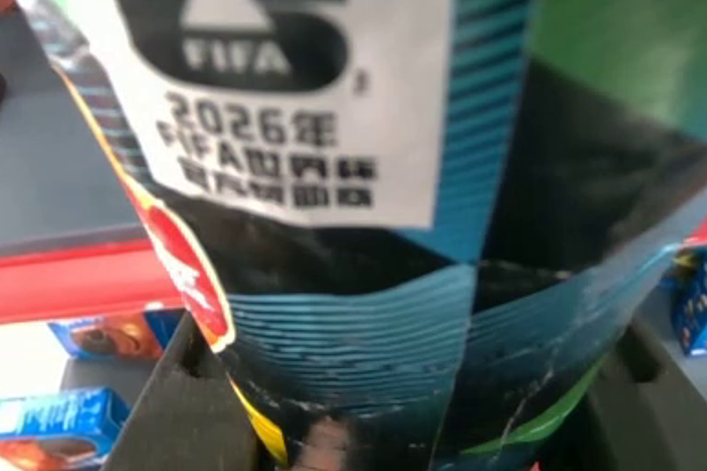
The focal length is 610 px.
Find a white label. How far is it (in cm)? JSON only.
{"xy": [262, 15], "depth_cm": 3.4}
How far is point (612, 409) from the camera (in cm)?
7.8
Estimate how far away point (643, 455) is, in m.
0.072
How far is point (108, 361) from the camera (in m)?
0.686
